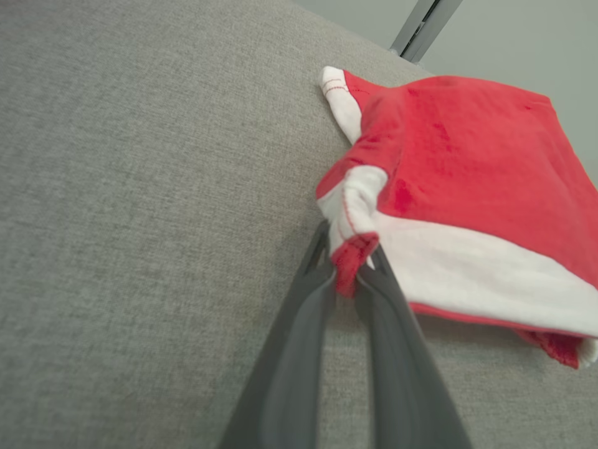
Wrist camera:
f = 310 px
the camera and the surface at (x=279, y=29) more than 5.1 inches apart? Yes.
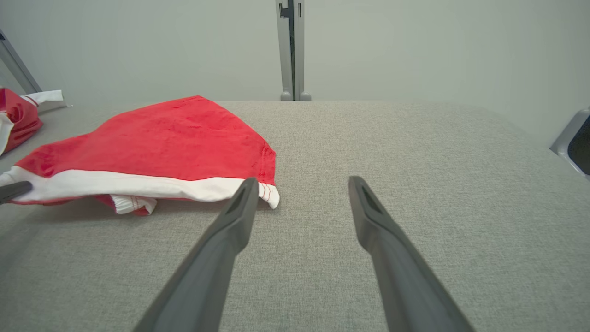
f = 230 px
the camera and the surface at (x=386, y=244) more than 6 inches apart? No.
